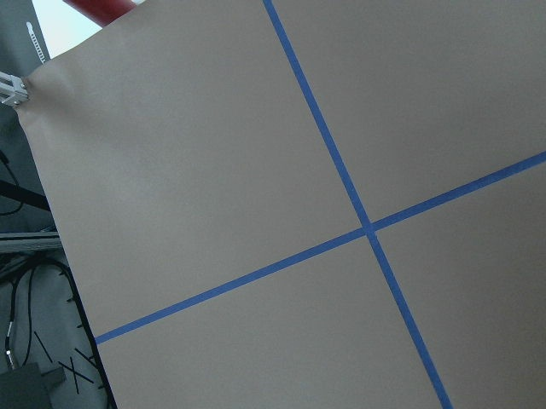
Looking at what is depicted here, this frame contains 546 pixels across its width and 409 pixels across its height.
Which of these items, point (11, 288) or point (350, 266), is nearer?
point (350, 266)

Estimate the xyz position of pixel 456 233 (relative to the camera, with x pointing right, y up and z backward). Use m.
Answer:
(0.196, -0.029, -0.425)

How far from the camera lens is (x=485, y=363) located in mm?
413

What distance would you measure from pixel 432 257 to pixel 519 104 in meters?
0.18

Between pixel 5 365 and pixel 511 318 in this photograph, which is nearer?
pixel 511 318

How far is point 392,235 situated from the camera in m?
0.44

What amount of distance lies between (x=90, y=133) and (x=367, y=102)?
1.224 ft

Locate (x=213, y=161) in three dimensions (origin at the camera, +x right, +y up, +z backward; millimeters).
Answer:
(-76, 58, -502)

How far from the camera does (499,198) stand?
1.361 feet

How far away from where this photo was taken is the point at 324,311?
1.506 ft

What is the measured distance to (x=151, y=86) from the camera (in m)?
0.53

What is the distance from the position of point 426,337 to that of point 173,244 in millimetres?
321

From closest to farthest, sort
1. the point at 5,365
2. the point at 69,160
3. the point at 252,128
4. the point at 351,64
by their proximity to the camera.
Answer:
the point at 351,64 < the point at 252,128 < the point at 69,160 < the point at 5,365

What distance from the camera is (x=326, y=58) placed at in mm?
468

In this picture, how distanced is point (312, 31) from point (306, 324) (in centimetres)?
34.7

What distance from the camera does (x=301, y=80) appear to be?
0.48 m

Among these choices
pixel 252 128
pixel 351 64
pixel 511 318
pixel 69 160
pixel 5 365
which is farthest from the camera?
pixel 5 365

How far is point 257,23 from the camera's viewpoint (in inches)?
19.41

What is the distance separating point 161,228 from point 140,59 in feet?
0.76

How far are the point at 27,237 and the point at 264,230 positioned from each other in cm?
105.5

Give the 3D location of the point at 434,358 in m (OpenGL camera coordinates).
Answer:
(0.173, -0.163, -0.426)

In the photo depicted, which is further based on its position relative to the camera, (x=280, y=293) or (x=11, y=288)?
(x=11, y=288)

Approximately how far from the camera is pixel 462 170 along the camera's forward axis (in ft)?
1.40
